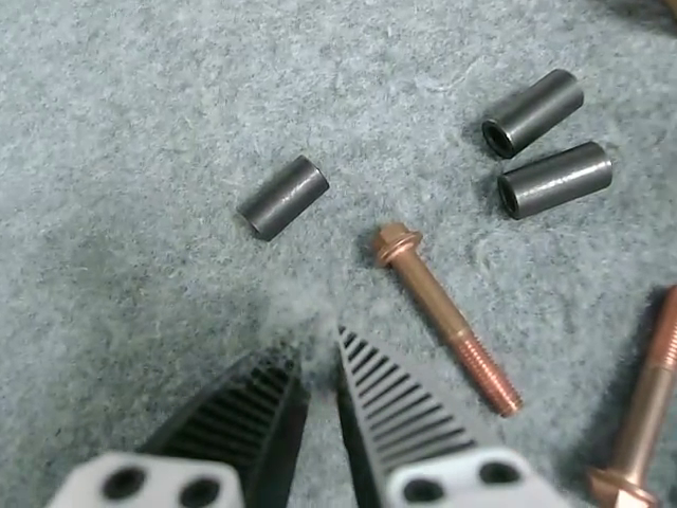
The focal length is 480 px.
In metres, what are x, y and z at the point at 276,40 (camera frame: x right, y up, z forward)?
(-0.029, 0.103, 0.230)

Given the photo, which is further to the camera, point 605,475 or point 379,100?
point 379,100

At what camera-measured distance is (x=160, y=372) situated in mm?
184

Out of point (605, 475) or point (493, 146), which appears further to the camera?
point (493, 146)

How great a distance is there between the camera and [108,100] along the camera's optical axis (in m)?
0.239

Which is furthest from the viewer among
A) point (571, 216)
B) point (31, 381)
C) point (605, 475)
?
point (31, 381)

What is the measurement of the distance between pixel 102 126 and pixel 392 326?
173 millimetres

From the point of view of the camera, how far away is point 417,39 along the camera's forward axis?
215mm

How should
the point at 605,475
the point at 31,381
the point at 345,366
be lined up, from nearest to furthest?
1. the point at 345,366
2. the point at 605,475
3. the point at 31,381

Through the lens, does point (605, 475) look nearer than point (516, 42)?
Yes

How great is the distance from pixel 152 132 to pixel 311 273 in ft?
0.356

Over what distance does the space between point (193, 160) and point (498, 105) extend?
13.4cm

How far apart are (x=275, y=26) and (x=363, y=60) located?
51 mm

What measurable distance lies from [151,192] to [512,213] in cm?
15.3

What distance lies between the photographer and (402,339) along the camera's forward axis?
0.171 metres

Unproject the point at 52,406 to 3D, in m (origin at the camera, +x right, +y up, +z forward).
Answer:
(-0.113, -0.060, 0.190)

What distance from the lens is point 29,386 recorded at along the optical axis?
195 mm

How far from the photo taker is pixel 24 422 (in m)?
0.190

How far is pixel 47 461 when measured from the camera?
7.17 inches

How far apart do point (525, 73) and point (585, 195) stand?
6.2cm

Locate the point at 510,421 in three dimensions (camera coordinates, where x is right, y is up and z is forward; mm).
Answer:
(56, -54, 156)

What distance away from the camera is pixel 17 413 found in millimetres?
192

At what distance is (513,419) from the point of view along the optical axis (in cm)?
15.6
